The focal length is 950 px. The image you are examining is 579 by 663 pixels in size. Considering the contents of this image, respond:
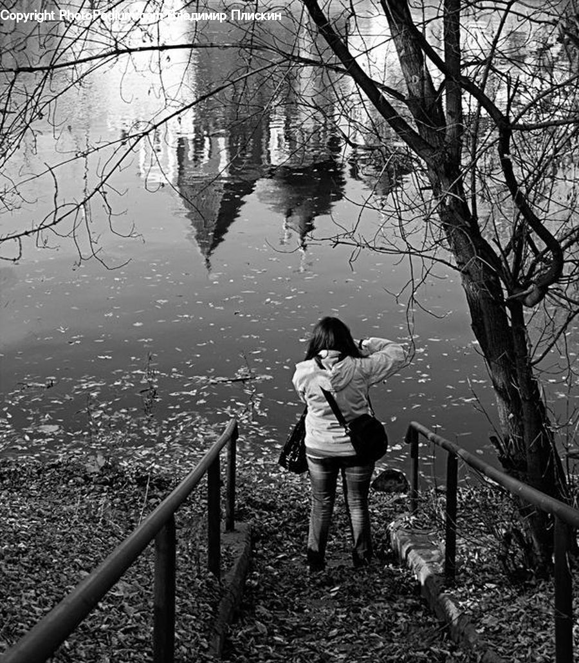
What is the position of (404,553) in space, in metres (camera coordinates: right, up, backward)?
(0.70, -1.35, -5.78)

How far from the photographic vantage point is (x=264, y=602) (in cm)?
523

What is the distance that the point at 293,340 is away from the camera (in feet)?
44.4

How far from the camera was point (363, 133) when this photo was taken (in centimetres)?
496

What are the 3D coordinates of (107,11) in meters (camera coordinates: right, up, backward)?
(-0.97, 1.71, -5.09)

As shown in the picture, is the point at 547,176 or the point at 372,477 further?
the point at 372,477

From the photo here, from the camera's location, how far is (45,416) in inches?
438

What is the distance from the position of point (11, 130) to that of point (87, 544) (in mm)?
2292

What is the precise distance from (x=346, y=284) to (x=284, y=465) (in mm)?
10322

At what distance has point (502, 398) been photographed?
507cm

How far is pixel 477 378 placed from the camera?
12078mm

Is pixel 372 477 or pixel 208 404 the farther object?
pixel 208 404

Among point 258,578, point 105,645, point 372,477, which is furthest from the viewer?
point 372,477

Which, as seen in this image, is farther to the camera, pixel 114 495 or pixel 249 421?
pixel 249 421

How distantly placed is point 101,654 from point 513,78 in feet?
11.3

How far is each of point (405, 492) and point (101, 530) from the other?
13.2 ft

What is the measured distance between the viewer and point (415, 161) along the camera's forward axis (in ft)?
16.6

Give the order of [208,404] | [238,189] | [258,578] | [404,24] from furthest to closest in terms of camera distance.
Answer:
[238,189] > [208,404] > [258,578] > [404,24]

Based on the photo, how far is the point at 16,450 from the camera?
10133 mm

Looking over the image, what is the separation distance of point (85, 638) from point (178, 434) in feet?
23.5

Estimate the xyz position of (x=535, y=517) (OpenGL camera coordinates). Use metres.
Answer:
(1.25, -0.94, -4.83)

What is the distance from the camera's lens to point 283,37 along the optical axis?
6289 millimetres

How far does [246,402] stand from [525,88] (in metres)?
7.17
